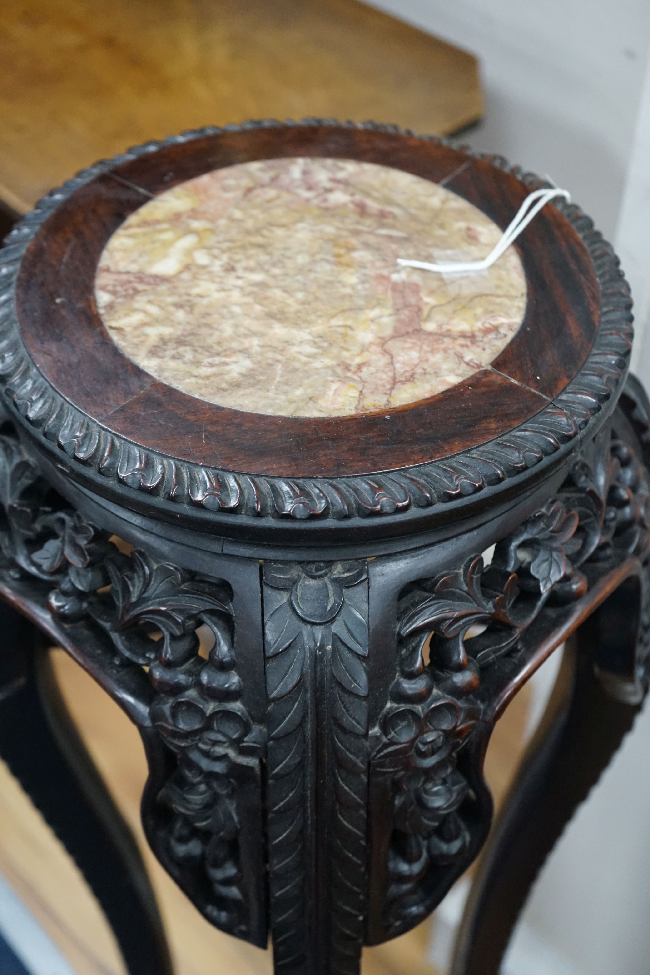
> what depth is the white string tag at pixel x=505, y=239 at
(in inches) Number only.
29.3
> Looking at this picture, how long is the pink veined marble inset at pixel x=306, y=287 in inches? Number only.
7.9
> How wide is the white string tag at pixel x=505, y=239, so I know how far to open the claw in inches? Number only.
0.2
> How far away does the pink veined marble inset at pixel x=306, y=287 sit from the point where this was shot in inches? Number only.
28.1
